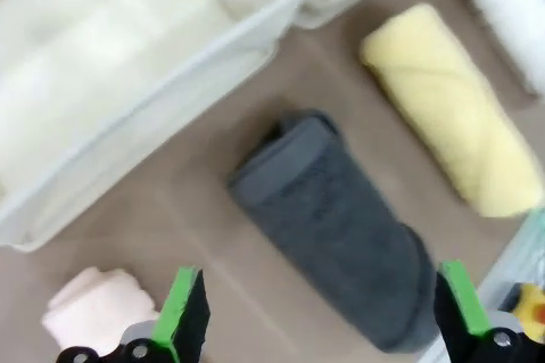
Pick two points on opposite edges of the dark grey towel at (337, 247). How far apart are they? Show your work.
Actual size ~ 8.1 cm
Edge pixels: (305, 276), (386, 205)
Size in the image = sqrt((386 - 305)**2 + (276 - 205)**2) = 108 px
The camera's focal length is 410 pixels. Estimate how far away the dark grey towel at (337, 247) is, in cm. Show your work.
Depth = focal length * actual size / size in the image = 410 * 8.1 / 108 = 30.8 cm
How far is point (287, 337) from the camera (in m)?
0.332
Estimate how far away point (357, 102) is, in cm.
38.5
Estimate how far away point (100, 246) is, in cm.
28.9
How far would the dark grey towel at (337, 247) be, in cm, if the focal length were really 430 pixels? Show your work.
Depth = focal length * actual size / size in the image = 430 * 8.1 / 108 = 32.2 cm
